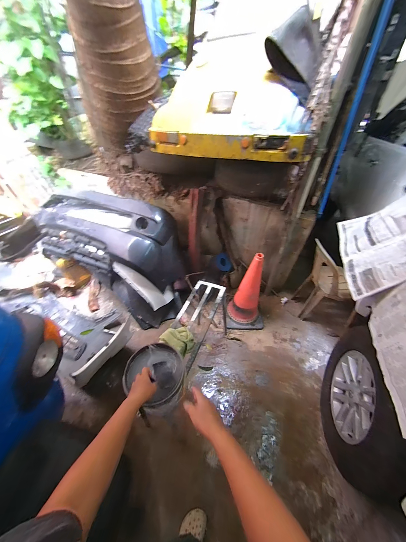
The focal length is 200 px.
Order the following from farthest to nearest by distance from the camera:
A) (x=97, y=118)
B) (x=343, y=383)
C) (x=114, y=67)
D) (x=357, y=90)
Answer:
(x=97, y=118) → (x=114, y=67) → (x=343, y=383) → (x=357, y=90)

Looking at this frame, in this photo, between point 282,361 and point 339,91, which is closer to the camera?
point 339,91

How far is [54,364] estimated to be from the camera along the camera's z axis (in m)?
0.824

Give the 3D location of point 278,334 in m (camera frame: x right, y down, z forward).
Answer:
(0.717, 0.599, 1.875)

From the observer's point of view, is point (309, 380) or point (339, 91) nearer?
point (339, 91)

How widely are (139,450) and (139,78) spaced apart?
101.90 inches

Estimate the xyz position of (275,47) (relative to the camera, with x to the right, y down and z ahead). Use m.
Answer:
(0.370, -1.145, 1.019)

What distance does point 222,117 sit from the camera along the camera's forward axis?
112.9 cm

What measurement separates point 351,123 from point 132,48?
1559 millimetres

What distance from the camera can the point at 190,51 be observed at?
5.192 feet

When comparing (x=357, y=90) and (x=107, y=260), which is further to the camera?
(x=107, y=260)

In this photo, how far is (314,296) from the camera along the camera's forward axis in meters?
1.770

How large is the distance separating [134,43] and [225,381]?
99.95 inches

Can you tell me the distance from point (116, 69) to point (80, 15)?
284 mm

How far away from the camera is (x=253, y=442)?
131.6 centimetres

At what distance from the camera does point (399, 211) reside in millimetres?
1056

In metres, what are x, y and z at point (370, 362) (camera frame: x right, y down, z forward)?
(0.868, 0.474, 1.031)

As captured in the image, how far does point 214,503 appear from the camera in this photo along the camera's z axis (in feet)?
3.457

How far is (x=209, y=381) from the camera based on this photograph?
152.6 centimetres

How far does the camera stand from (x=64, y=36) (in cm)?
168.5

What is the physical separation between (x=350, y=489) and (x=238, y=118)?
2126mm

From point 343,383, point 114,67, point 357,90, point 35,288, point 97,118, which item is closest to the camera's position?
point 357,90

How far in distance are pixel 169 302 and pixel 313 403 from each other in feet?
4.572
